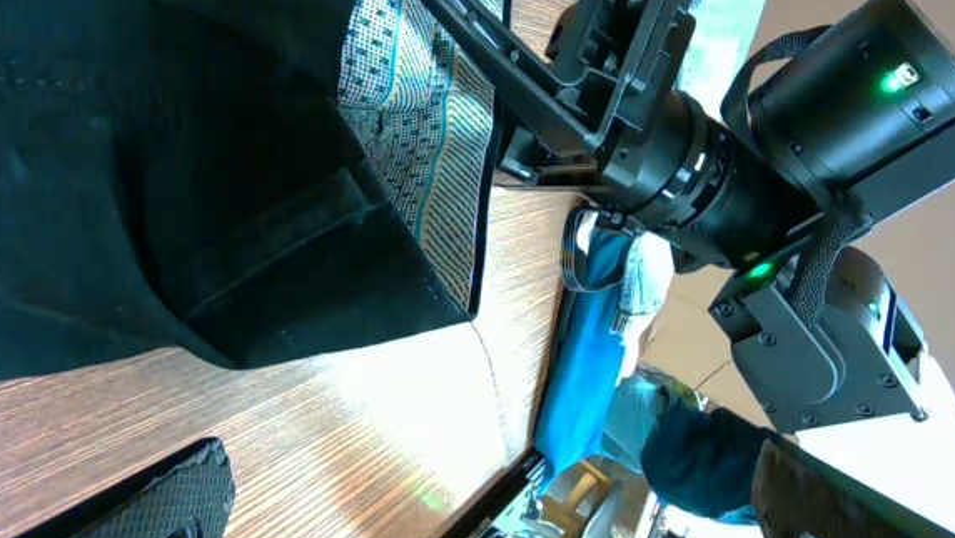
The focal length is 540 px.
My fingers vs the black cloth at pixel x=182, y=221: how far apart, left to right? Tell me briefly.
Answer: Estimate: 11.5 cm to the left.
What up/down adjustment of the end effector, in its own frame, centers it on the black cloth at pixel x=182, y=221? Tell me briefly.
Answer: Roughly 0.2 cm up.
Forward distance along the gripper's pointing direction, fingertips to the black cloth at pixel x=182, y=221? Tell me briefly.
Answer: Roughly 11.5 cm ahead of the tips.
